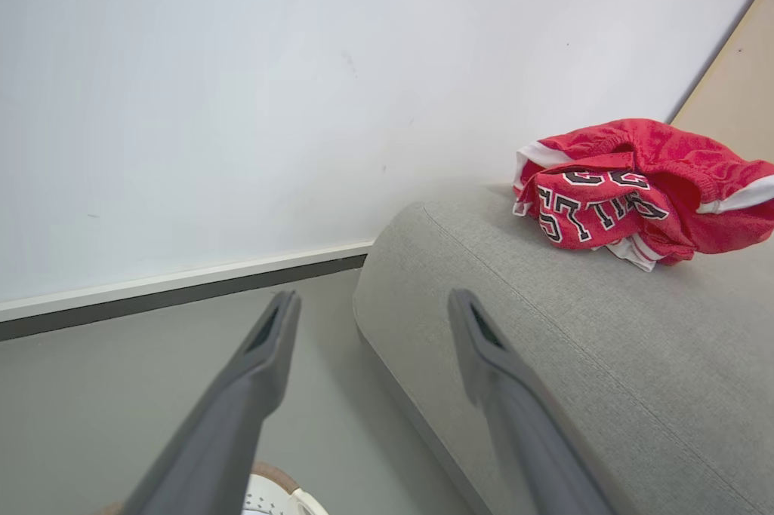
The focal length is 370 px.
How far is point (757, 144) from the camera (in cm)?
106.1
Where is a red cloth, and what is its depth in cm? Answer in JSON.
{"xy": [632, 185], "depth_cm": 37.2}
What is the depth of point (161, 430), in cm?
49.6
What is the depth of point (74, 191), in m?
0.464
